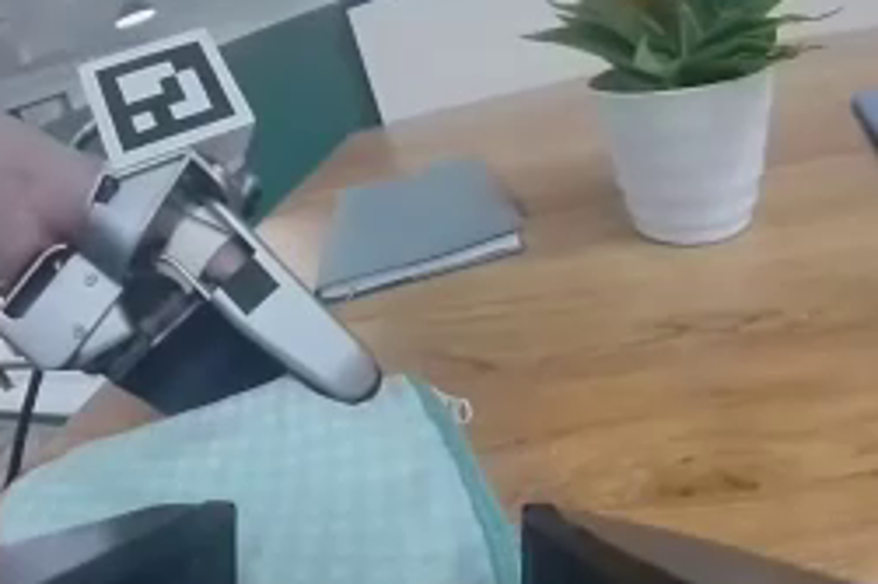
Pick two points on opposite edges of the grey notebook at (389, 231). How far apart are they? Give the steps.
Actual size ≈ 15.0 cm
Endpoints: (325, 250), (507, 199)
Size in pixels = √((507 - 325)² + (250 - 199)²) = 189 px
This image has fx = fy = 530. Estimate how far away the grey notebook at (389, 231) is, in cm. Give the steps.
Depth = focal length · actual size / size in pixels = 530 · 15.0 / 189 = 42.1 cm
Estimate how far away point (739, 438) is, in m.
0.167
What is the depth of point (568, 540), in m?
0.079
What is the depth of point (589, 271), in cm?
30.0
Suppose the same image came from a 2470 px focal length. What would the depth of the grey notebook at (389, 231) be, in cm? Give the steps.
Depth = focal length · actual size / size in pixels = 2470 · 15.0 / 189 = 196.0 cm
